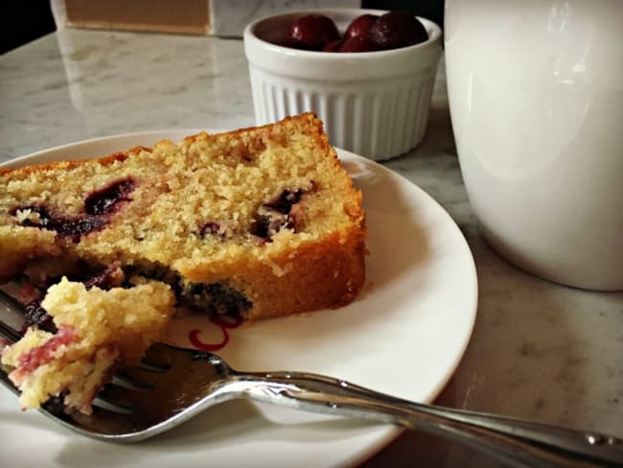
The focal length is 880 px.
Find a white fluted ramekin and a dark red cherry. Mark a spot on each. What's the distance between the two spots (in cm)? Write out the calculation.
White fluted ramekin: at (346, 85), depth ≈ 38.5 cm
Dark red cherry: at (398, 31), depth ≈ 39.1 cm
Difference in the image plane ≈ 3.4 cm
Depth difference = 39.1 - 38.5 = 0.6 cm
Straight-line distance = sqrt(difference in the image plane^2 + depth difference^2) = sqrt(3.4^2 + 0.6^2) = 3.5 cm
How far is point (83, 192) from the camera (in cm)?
33.6
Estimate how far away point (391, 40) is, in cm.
39.0
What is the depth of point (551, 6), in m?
0.270
